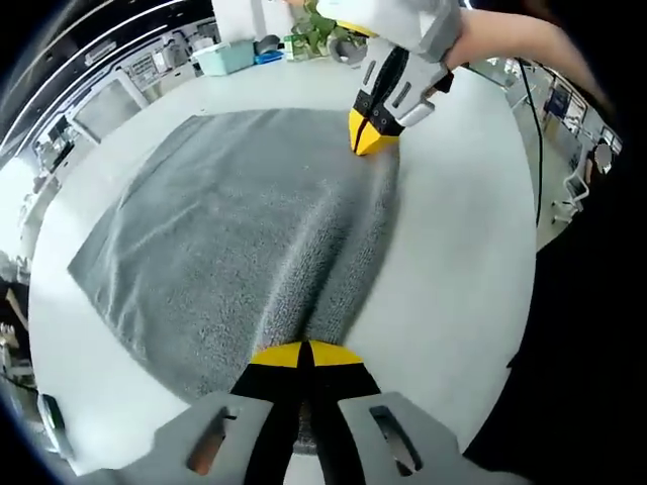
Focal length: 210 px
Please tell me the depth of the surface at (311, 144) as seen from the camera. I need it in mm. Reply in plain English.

The z-distance from the camera to the surface at (311, 144) is 215 millimetres.

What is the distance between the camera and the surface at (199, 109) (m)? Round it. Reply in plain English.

The depth of the surface at (199, 109) is 0.34 metres.

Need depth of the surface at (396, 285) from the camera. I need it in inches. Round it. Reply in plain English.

The range from the camera to the surface at (396, 285) is 5 inches.

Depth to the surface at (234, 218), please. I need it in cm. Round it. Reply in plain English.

The range from the camera to the surface at (234, 218) is 17 centimetres.

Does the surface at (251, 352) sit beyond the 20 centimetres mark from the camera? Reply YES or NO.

NO

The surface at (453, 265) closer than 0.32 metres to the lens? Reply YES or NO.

YES

